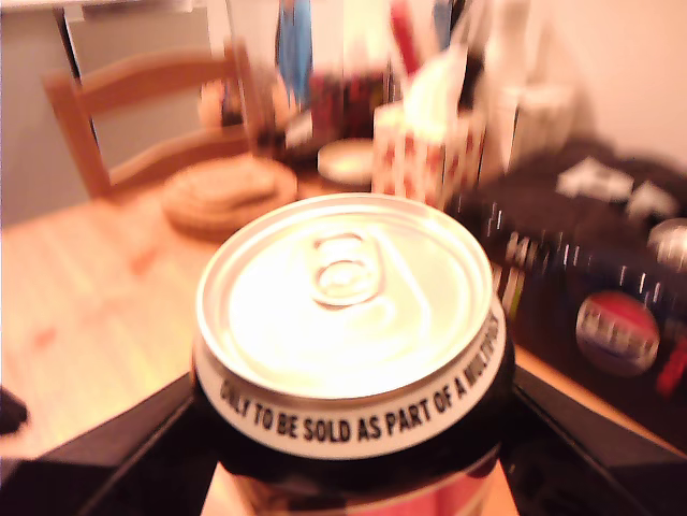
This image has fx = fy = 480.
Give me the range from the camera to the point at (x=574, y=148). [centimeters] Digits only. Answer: 54.0
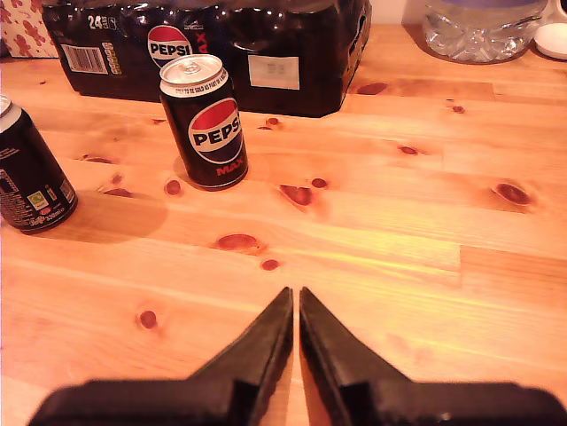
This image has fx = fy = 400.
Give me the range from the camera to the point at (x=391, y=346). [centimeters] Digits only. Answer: 27.5
